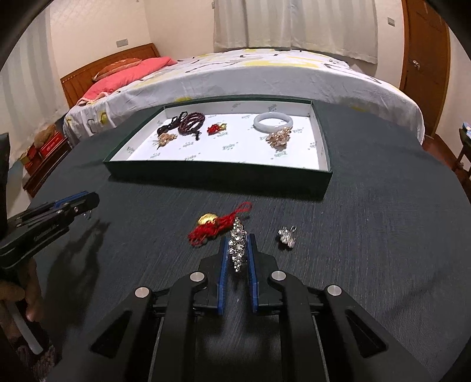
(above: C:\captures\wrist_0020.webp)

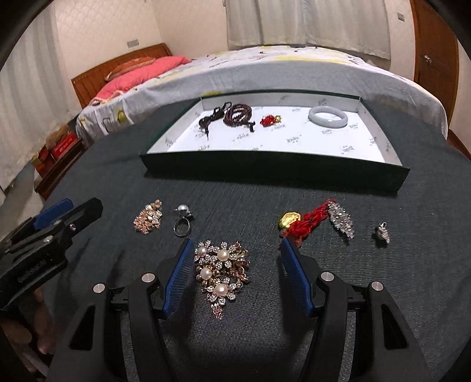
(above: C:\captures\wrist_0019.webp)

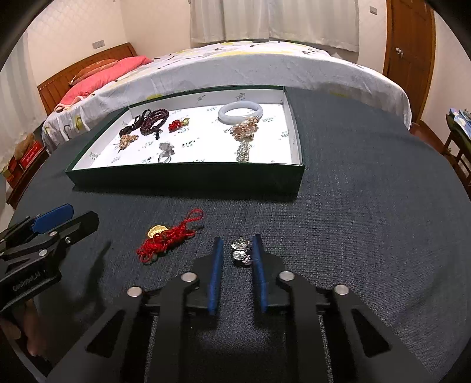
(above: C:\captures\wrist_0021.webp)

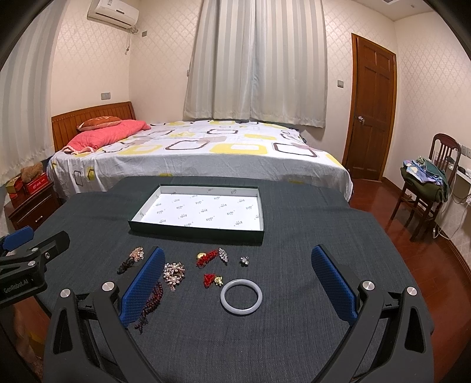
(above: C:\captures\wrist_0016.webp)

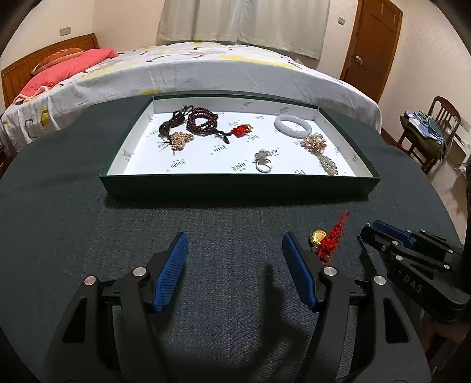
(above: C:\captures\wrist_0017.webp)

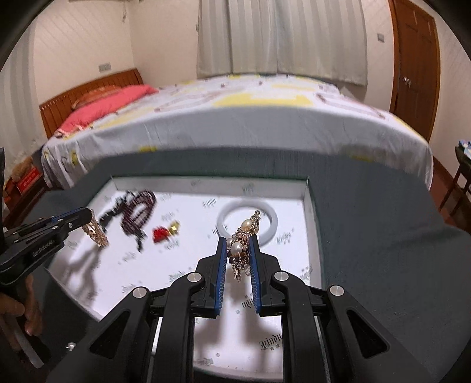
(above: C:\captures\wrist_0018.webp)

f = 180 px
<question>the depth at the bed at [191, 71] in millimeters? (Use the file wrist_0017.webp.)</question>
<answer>421 millimeters</answer>
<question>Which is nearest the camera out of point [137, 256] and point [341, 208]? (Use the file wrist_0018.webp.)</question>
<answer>point [137, 256]</answer>
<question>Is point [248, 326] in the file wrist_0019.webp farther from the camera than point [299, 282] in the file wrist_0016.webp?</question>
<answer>no</answer>
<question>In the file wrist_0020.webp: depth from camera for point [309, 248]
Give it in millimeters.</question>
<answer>146 millimeters</answer>
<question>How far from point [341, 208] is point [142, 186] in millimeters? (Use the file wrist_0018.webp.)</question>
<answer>302 millimeters</answer>
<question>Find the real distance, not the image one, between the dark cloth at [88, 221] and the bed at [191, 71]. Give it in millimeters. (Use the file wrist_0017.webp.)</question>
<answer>464 millimeters</answer>
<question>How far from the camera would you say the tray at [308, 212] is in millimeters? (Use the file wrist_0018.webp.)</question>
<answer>193 millimeters</answer>
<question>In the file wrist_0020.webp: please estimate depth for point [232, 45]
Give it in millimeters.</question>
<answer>1353 millimeters</answer>
